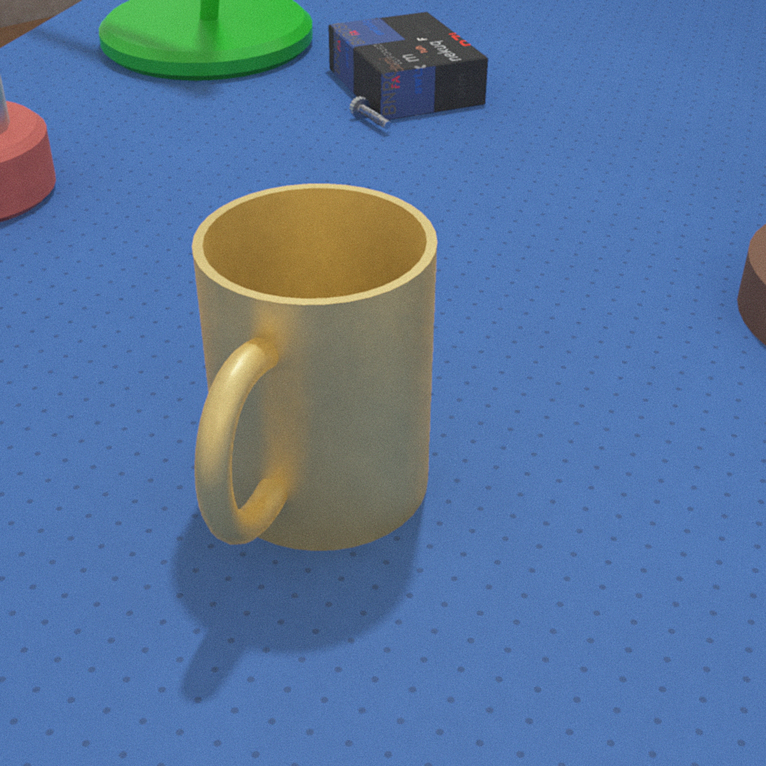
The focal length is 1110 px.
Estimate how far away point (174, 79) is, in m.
0.68
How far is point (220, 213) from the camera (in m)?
0.34
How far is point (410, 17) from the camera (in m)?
0.68
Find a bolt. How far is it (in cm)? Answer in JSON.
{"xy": [364, 111], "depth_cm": 62.1}
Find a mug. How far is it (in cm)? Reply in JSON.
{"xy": [314, 365], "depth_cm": 31.3}
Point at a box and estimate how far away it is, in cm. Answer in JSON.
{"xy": [407, 65], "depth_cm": 61.8}
